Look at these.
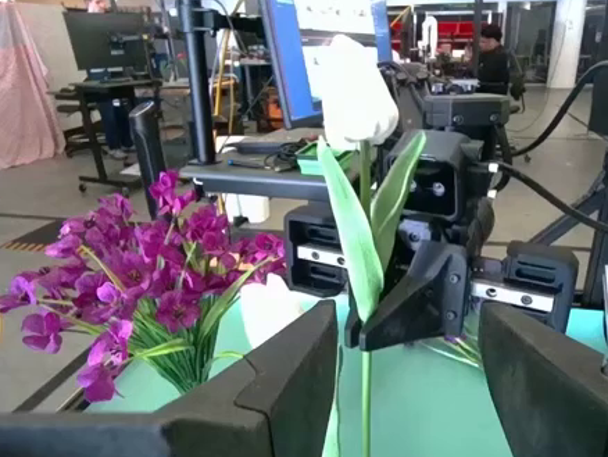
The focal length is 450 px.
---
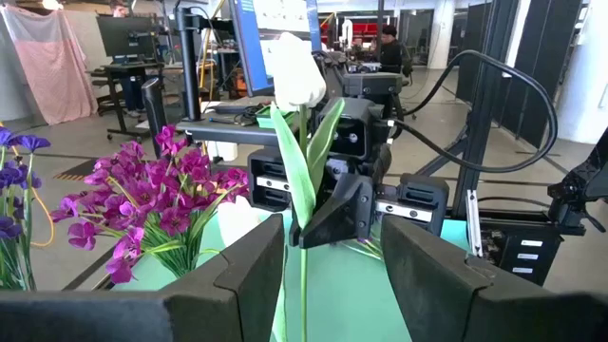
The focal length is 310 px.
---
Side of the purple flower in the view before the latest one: left.
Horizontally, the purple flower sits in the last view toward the left.
